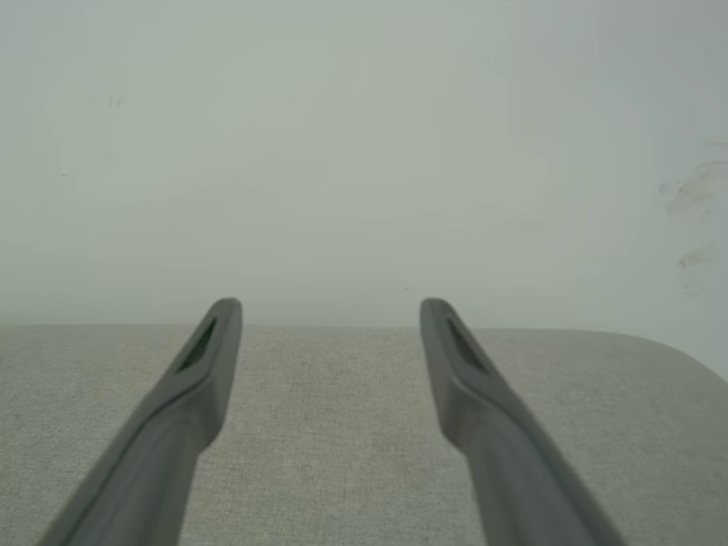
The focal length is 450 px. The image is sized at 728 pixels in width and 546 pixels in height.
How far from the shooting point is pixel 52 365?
41.0 centimetres

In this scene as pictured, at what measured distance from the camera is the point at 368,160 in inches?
23.31

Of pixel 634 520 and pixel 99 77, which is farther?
pixel 99 77

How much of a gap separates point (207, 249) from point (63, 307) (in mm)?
279

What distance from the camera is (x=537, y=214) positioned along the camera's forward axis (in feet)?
1.994

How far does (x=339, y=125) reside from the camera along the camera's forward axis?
0.578 m

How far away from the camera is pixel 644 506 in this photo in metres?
0.275

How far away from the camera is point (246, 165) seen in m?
0.599

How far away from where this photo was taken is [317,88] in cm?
56.4

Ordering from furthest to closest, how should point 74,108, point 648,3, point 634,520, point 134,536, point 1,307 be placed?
point 1,307, point 74,108, point 648,3, point 634,520, point 134,536

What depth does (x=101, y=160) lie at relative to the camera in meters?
0.604

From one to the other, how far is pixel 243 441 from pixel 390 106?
1.422ft

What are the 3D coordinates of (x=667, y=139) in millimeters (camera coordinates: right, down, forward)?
(367, -162, 570)

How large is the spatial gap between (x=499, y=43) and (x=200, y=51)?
36.3 centimetres

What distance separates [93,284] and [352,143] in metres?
0.460

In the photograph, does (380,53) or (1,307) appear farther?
(1,307)

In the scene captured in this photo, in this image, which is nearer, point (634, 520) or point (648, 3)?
point (634, 520)

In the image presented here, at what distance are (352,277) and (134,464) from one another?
585 mm

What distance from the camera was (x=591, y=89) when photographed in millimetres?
555

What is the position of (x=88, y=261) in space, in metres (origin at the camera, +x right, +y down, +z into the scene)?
(-0.426, -0.019, 0.658)

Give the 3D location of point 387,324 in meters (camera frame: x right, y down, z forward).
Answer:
(0.033, 0.076, 0.671)

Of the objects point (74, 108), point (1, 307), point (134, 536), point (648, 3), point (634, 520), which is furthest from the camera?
point (1, 307)

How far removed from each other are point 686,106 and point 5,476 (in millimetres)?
762
